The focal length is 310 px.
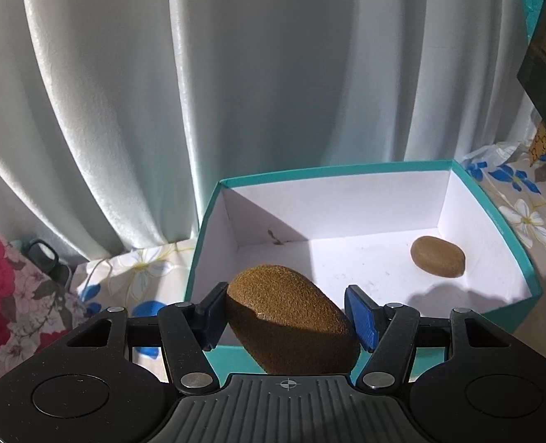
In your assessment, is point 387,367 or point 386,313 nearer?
point 387,367

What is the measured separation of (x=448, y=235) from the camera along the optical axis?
1.167 ft

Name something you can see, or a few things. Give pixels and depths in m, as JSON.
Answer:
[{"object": "curtain", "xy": [245, 67], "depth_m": 0.316}, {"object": "kiwi", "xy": [437, 256], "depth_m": 0.315}, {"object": "box", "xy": [489, 207], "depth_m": 0.256}]

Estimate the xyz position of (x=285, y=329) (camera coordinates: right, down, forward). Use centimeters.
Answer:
(0.5, 4.2, 11.4)

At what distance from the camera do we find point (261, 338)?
0.117 m

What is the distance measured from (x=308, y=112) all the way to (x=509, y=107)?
0.444 m

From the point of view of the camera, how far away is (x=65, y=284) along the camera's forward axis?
40.4 cm

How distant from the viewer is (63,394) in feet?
0.161

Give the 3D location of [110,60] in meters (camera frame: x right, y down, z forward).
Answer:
(-0.174, -0.168, 0.261)

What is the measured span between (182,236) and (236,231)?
99 mm

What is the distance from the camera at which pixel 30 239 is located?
15.06 inches

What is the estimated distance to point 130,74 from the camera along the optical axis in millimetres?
282

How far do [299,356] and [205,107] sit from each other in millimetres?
287

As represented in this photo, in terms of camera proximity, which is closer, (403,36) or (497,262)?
(497,262)

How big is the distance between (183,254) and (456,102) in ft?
1.604

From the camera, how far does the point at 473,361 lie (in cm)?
6.0

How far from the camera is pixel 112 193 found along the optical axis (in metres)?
0.354

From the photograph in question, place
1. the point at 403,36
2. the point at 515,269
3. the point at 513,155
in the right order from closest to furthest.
the point at 515,269 → the point at 403,36 → the point at 513,155
